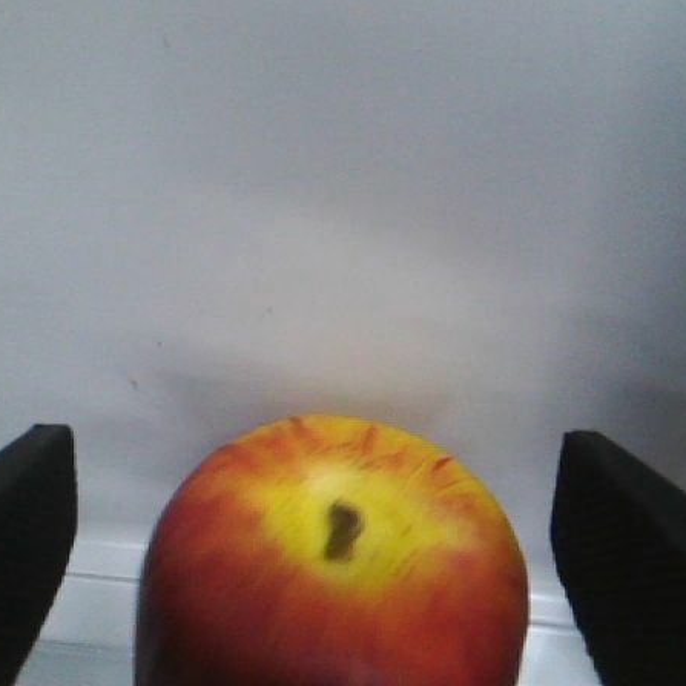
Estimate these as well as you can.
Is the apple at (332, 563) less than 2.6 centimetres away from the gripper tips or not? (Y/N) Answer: Y
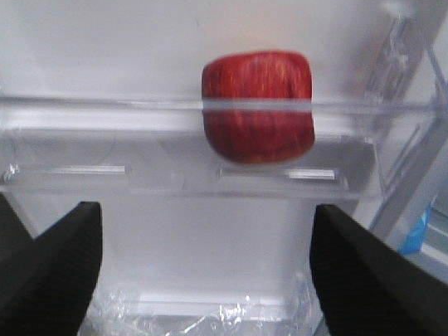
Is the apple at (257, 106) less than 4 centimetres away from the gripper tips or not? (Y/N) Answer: N
